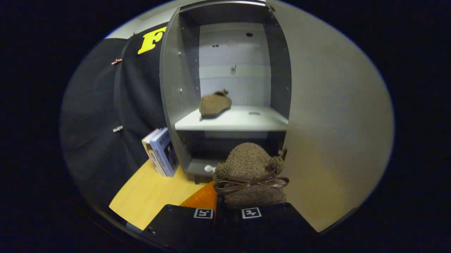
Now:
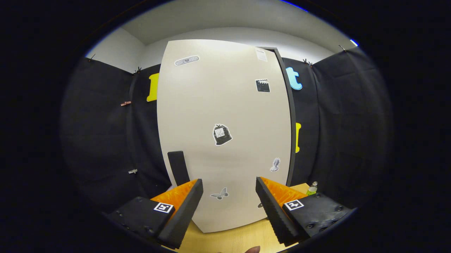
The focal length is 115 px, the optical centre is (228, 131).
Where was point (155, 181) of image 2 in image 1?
[139, 136]
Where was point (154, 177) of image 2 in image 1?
[139, 132]
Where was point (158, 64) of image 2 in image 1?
[153, 27]
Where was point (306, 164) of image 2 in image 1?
hidden
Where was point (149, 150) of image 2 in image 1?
[135, 101]
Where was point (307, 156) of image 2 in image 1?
hidden
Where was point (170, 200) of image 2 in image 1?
on the gripper
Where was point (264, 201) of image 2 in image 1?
on the gripper
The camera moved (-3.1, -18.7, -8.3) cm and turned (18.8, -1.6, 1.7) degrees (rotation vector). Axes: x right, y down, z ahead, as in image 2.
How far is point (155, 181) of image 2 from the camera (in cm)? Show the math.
Same point in image 1: (139, 136)
Lens distortion: too large to triangulate
Depth by eye ~ 75.1 cm
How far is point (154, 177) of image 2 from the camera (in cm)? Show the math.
Same point in image 1: (139, 132)
Lens distortion: too large to triangulate
Depth by eye ~ 75.1 cm
